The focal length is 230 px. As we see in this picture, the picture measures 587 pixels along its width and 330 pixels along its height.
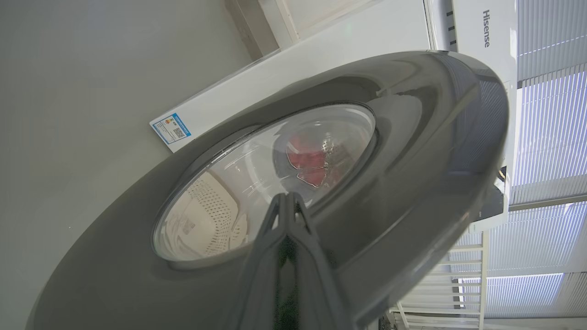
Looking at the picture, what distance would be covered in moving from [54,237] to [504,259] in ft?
8.02

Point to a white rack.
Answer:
[458,283]

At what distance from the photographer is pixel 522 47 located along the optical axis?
3.008 ft

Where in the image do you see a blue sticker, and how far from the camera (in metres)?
(171, 129), 0.588 metres

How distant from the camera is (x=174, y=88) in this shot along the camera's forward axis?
711 mm

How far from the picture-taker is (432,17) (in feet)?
1.01

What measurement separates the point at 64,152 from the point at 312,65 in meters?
0.53

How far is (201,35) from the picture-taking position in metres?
0.87

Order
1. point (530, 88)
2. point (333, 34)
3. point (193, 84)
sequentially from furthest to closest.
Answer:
point (530, 88) → point (193, 84) → point (333, 34)

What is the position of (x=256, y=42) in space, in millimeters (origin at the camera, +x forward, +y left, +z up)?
(1126, 182, 594)

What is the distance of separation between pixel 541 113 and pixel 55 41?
6.080 ft

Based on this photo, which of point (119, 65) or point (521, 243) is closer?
point (119, 65)

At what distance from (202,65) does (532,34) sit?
1410 millimetres

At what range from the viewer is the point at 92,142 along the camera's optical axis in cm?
48.8

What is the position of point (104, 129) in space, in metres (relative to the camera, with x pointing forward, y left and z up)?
(0.515, 0.445, 0.072)

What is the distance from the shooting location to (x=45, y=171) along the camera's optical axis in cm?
40.8

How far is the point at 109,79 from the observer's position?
545 mm

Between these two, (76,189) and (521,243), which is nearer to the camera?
(76,189)

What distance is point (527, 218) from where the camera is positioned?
1.39m
